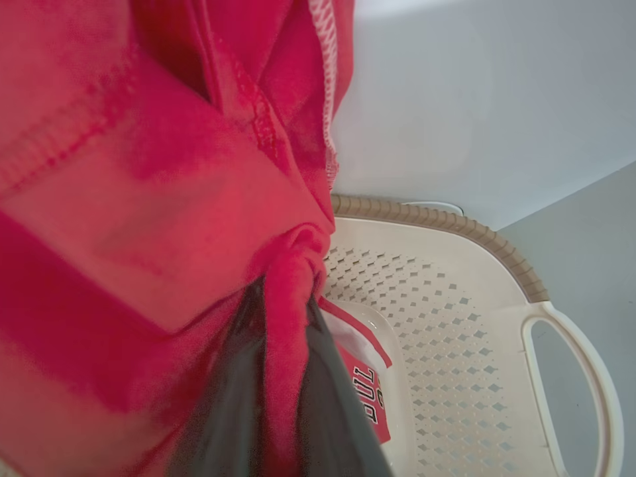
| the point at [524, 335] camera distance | 23.5 cm |
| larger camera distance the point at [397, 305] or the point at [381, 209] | the point at [397, 305] |
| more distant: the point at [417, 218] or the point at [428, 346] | the point at [428, 346] |
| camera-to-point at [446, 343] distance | 28.2 cm |
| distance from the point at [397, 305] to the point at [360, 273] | 5.0 cm |
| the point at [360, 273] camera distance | 29.2 cm |
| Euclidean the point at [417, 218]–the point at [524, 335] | 11.2 cm |
